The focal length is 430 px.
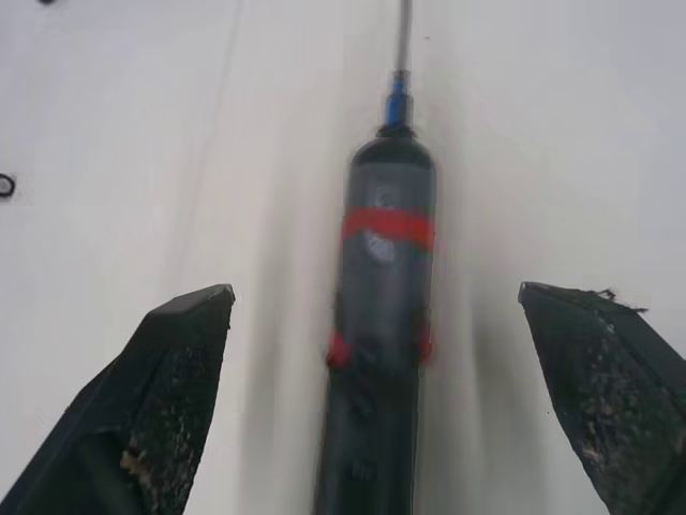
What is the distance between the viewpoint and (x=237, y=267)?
0.596 feet

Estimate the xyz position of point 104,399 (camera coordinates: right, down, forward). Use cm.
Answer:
(-3.4, 2.0, 6.0)

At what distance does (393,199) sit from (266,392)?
8.9cm

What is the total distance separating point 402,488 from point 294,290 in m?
0.08

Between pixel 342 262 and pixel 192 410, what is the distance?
0.07 meters

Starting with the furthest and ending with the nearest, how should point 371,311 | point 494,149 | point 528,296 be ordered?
point 494,149
point 371,311
point 528,296

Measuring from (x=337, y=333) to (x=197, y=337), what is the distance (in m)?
0.06

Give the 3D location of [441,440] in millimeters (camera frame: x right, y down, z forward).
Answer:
(33, 60, 139)

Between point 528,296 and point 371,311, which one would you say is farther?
point 371,311

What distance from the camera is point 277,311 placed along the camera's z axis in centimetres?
17.1

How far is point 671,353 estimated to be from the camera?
0.209 ft

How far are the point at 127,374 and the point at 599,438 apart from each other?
0.256ft

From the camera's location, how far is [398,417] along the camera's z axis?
0.12 meters

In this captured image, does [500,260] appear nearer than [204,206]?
Yes

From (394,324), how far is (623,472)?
6.7 centimetres

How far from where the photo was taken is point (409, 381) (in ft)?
0.40

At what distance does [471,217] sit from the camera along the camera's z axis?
0.513 feet

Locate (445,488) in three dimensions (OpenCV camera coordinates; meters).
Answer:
(0.033, 0.074, 0.135)

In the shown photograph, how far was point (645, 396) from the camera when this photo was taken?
62mm

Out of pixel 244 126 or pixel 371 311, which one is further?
pixel 244 126

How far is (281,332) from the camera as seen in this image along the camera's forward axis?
16.8 centimetres

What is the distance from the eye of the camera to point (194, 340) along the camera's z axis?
0.257 feet

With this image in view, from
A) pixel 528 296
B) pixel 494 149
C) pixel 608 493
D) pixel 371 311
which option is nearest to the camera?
pixel 608 493
